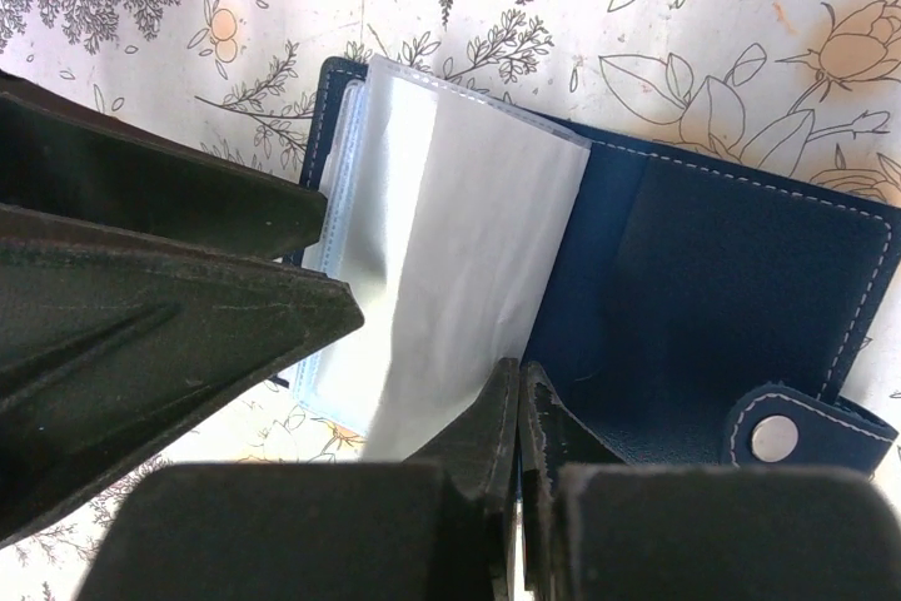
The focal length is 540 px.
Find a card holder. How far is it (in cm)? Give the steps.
Location: (726, 263)
Endpoints: (548, 284), (868, 326)
Size in pixels = √((868 - 548)² + (326 - 284)²) = 323 px
Physical size ≈ 7.8 cm
Depth = focal length · physical size / size in pixels = 540 · 7.8 / 323 = 13.0 cm
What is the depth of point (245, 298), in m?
0.107
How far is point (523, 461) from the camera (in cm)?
8.2
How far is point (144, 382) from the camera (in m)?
0.106
